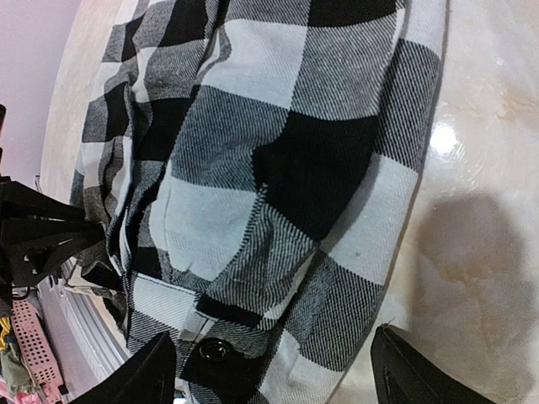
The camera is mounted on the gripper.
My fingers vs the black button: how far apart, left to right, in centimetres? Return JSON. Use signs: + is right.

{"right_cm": -2.3}

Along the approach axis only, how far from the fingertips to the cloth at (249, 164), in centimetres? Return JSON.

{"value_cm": 2.2}

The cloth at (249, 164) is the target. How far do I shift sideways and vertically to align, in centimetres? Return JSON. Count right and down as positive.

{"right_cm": -0.8, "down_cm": -6.0}

